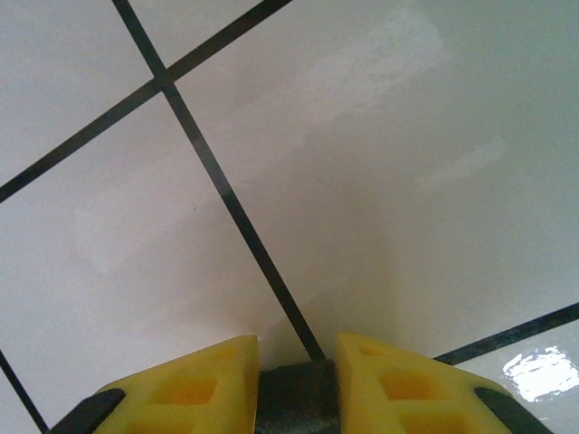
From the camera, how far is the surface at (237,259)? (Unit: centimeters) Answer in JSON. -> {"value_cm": 9.9}
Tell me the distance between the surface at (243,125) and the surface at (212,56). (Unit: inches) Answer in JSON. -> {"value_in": 0.8}
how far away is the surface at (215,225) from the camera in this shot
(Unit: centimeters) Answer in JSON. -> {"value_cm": 9.8}
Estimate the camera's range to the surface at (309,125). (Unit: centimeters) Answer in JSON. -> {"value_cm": 8.9}
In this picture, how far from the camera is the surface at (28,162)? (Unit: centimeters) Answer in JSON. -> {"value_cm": 10.6}
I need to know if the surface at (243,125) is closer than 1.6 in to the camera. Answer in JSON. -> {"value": false}
